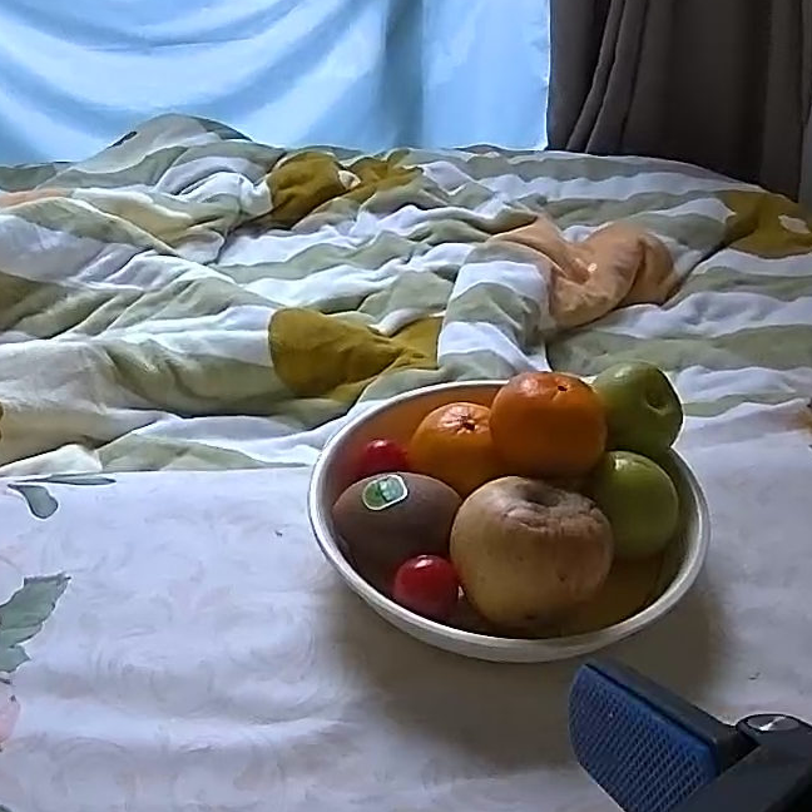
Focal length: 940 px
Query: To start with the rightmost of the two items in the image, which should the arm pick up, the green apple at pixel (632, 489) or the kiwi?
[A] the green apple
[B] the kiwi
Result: [A] the green apple
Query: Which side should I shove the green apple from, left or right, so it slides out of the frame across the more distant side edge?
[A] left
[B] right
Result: [B] right
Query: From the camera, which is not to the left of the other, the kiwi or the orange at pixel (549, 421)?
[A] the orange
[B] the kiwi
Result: [A] the orange
